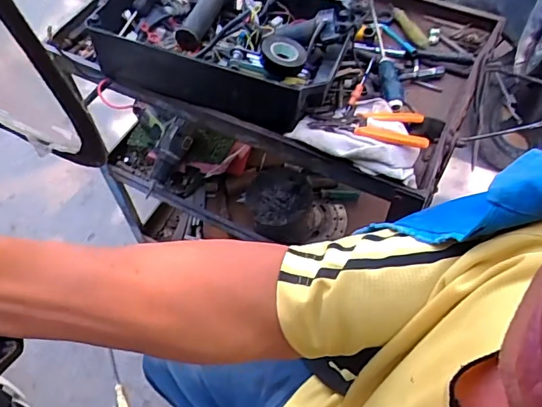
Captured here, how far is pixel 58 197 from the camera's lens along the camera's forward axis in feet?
4.458

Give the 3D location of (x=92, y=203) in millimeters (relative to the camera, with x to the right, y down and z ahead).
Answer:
(-493, -1, 1345)

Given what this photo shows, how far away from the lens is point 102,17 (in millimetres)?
692

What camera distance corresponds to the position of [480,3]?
4.123 ft

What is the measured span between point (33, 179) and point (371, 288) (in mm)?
1315

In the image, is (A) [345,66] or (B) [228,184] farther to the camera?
(B) [228,184]

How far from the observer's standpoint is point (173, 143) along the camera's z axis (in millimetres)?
945

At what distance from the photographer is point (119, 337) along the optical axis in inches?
12.63

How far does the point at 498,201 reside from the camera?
0.270m

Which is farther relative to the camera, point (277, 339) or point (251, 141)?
point (251, 141)

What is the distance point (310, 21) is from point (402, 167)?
244 millimetres

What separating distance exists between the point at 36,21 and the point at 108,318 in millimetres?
1624

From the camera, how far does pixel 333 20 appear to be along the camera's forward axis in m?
0.676

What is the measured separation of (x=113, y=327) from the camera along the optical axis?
1.031 feet

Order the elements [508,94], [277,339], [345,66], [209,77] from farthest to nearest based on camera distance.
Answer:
1. [508,94]
2. [345,66]
3. [209,77]
4. [277,339]

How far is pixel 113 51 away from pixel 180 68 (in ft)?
0.351

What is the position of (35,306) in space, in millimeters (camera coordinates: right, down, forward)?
(-139, 61, 286)

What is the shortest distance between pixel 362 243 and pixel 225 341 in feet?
0.403

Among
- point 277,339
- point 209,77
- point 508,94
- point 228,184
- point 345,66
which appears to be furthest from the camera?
point 508,94

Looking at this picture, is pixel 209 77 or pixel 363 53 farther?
pixel 363 53

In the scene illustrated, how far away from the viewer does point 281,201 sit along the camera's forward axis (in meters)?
0.889

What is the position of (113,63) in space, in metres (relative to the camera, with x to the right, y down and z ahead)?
(-0.223, -0.198, 0.692)

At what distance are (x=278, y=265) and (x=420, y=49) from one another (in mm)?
551
